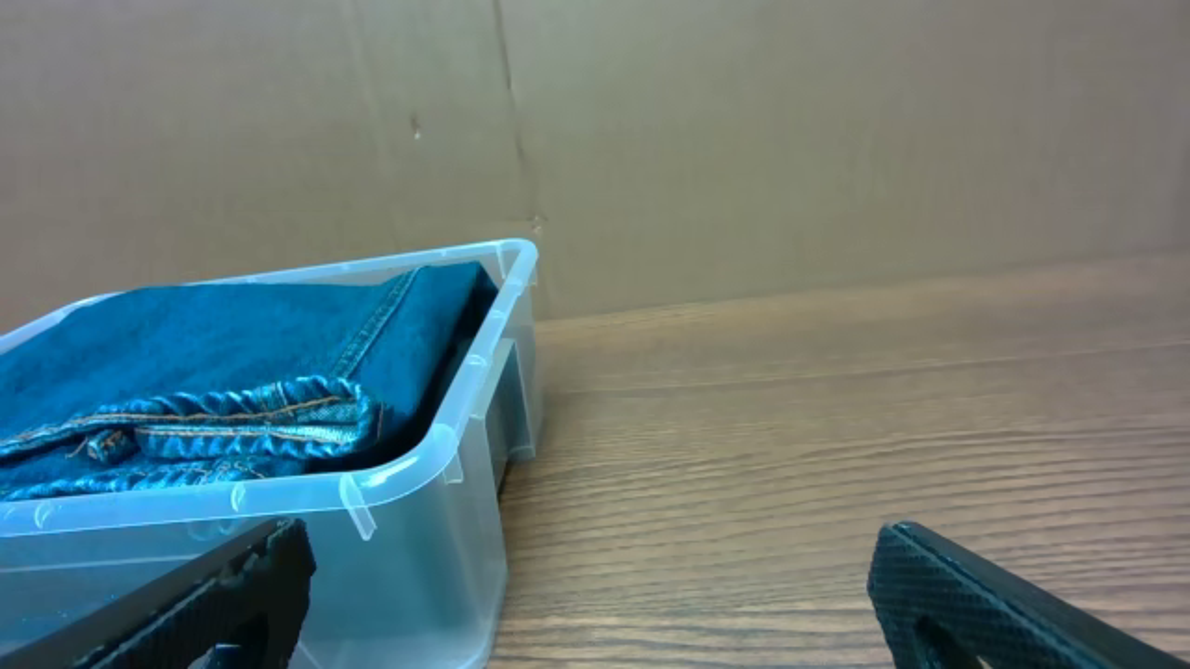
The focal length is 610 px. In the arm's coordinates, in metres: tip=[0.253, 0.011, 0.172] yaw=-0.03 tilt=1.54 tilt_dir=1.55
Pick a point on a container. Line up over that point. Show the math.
Container: pixel (437, 502)
Going straight down, the gripper lands: below the picture
Gap right in the picture: about -0.070 m
Gap up in the picture: about 0.105 m
Picture right, in the arm's axes = (cos(yaw), sin(yaw)) = (cos(-0.03), sin(-0.03)) = (1.000, -0.030)
Picture up, in the arm's axes = (-sin(yaw), cos(yaw)) = (0.030, 1.000)
Move = gap right * picture right + gap up * picture up = -0.070 * (1.000, -0.030) + 0.105 * (0.030, 1.000) = (-0.067, 0.107) m
Target = tip + move = (0.253, 0.011) + (-0.067, 0.107) = (0.186, 0.118) m
Length of the move = sqrt((-0.067)^2 + 0.107^2) = 0.126 m
Lined up to begin with (within 0.02 m)? 0.126 >= 0.02, so no
